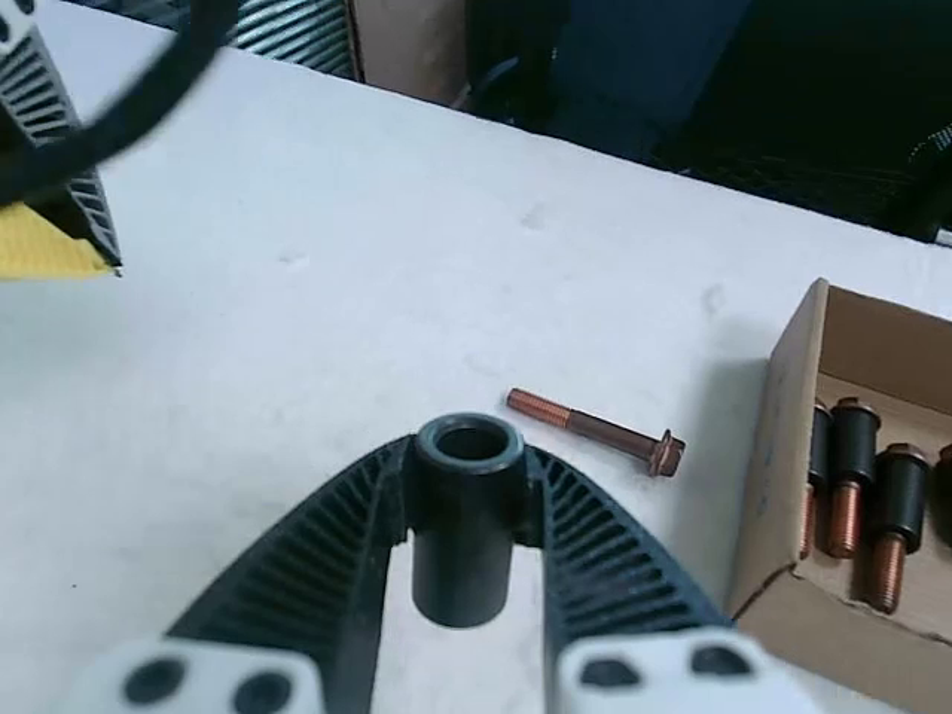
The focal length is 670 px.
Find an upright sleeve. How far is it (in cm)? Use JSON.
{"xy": [466, 513], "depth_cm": 12.1}
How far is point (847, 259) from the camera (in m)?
0.39
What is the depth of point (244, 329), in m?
0.31
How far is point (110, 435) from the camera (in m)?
0.26
